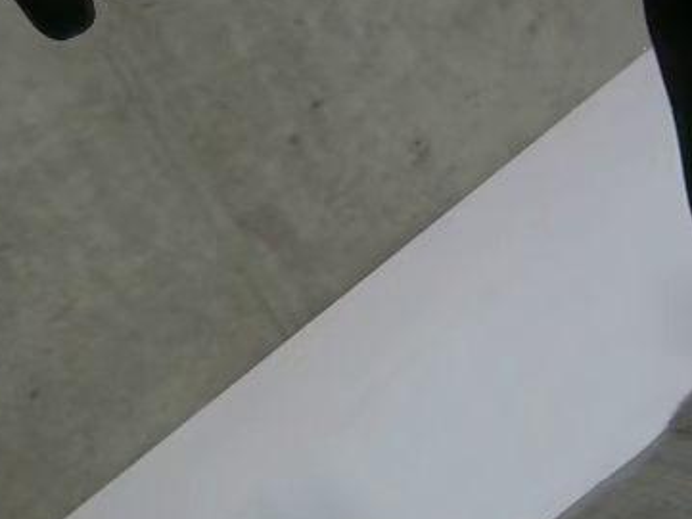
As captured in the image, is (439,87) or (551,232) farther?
(439,87)

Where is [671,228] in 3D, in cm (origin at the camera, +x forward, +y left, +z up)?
(53.5, -23.2, 2.2)

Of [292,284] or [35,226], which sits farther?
[292,284]

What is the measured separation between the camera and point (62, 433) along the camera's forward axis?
2.066ft

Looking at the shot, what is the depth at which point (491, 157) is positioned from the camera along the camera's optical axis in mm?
806

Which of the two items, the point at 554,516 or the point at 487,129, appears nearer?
the point at 554,516

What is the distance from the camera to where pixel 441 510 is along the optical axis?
41.7cm

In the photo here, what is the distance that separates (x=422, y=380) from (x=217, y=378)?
0.755 ft

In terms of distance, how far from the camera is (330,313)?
2.337 feet

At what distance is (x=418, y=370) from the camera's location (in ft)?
1.79

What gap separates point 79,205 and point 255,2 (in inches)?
9.40

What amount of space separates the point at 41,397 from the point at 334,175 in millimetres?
324

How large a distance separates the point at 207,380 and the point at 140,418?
0.07 m

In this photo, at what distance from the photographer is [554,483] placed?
0.39 m

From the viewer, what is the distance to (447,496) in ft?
1.39

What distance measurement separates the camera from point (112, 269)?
634 millimetres

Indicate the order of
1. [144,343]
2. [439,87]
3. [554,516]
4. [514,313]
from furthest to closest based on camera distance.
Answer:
[439,87] > [144,343] > [514,313] > [554,516]

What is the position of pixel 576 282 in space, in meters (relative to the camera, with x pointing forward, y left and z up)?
(0.537, -0.163, -0.016)

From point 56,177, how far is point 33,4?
1.637 feet

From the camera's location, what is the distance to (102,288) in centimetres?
63.3

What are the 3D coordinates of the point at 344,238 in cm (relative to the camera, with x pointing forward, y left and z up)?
(73.4, 0.2, 2.1)

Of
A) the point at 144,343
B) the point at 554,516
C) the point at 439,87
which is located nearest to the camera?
the point at 554,516

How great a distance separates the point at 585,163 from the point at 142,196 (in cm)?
40.5
